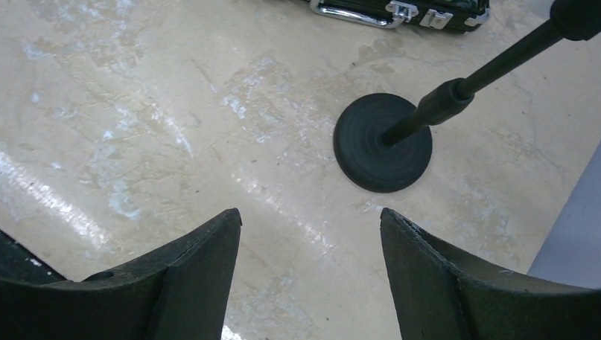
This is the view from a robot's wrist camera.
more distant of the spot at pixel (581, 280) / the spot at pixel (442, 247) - The spot at pixel (581, 280).
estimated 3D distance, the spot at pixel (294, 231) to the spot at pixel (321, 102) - 0.143 m.
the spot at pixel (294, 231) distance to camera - 0.331 m.
